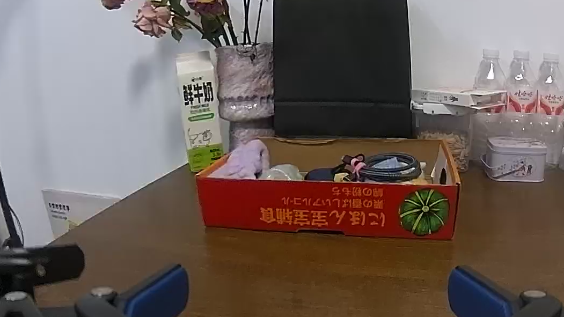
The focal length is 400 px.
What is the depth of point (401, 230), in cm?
47.2
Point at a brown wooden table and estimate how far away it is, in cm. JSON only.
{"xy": [319, 270], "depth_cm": 41.8}
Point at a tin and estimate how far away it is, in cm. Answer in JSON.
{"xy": [514, 157], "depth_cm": 63.6}
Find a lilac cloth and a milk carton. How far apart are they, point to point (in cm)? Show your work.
Lilac cloth: pixel (246, 162), depth ~ 56.1 cm
Milk carton: pixel (198, 108), depth ~ 75.1 cm
Gap in the image plane ~ 17.5 cm
Depth gap = 75.1 - 56.1 = 19.0 cm
Total distance = sqrt(gap in the image plane**2 + depth gap**2) = sqrt(17.5**2 + 19.0**2) = 25.8 cm
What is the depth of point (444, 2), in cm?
71.4
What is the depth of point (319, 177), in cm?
57.5
